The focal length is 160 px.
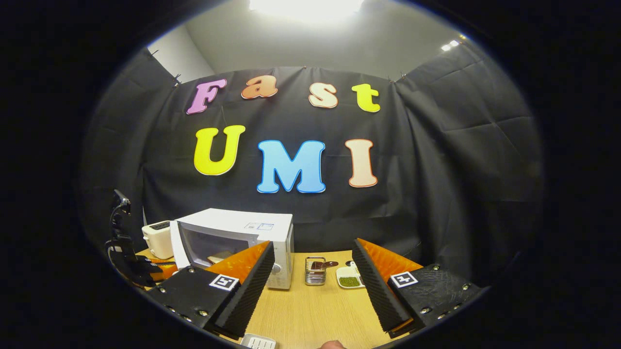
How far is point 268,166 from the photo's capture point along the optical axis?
29.71 inches

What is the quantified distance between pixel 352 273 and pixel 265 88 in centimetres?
118.0

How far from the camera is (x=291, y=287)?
0.387 meters

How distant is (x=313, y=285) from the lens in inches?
15.86

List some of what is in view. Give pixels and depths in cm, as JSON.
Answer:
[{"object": "shiny metal cup", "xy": [315, 271], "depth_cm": 41.6}, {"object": "small white dish", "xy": [349, 278], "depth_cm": 42.5}]

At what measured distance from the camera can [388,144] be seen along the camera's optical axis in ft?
2.732

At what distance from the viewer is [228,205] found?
2.322 ft

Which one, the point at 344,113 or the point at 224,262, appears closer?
the point at 224,262

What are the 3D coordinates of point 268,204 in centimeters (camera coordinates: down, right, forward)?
(15.0, -21.8, 73.5)

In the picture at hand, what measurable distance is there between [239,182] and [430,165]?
1.025 meters

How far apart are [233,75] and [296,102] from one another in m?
0.592

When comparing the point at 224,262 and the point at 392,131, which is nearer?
the point at 224,262

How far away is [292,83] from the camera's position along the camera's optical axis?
0.827 m

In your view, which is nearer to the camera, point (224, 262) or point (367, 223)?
point (224, 262)

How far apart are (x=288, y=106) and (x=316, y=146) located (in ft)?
1.064

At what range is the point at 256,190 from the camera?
0.735 meters

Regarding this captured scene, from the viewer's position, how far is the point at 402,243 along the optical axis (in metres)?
0.712

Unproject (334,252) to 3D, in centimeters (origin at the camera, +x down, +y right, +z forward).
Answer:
(43.2, 11.5, 70.1)
